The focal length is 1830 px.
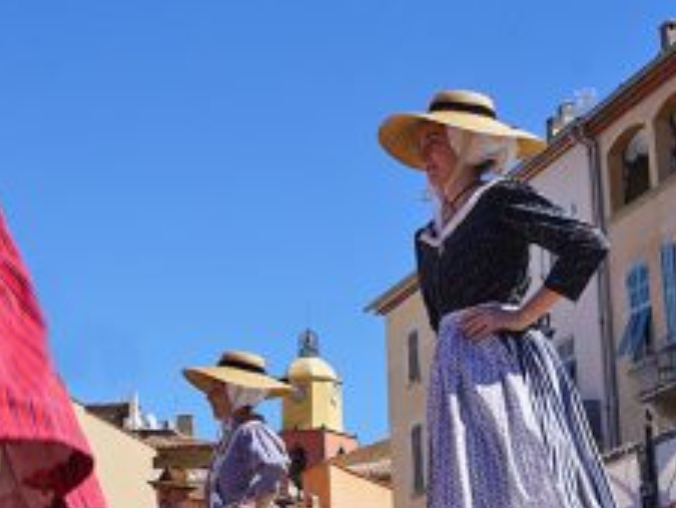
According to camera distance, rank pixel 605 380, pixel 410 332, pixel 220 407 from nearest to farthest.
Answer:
1. pixel 220 407
2. pixel 605 380
3. pixel 410 332

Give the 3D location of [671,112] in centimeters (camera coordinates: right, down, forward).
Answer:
(645, -273, 3523)

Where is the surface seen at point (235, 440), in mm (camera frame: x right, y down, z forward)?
(-441, 808, 7968)

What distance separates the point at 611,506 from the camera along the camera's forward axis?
550 centimetres

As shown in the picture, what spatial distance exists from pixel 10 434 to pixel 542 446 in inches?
96.3

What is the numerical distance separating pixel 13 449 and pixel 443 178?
2664mm

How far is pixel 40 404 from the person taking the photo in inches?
131

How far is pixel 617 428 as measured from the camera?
36.0m

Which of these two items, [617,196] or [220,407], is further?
[617,196]

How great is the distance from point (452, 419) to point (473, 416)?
73 millimetres

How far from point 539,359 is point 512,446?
347mm

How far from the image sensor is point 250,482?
7982mm

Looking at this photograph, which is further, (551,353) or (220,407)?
(220,407)

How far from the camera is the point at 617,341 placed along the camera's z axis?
36.6 m

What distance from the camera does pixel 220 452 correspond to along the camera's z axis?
814 centimetres

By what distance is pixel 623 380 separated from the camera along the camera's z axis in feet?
118

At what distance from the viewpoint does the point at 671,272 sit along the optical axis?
113 feet

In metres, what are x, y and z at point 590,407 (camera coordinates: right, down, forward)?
(5.14, 3.12, 37.07)

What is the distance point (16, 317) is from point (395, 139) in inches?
119

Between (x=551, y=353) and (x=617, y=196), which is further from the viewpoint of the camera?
(x=617, y=196)

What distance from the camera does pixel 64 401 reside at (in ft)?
11.2

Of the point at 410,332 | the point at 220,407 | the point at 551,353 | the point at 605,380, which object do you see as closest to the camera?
the point at 551,353

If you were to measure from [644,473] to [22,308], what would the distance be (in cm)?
1952
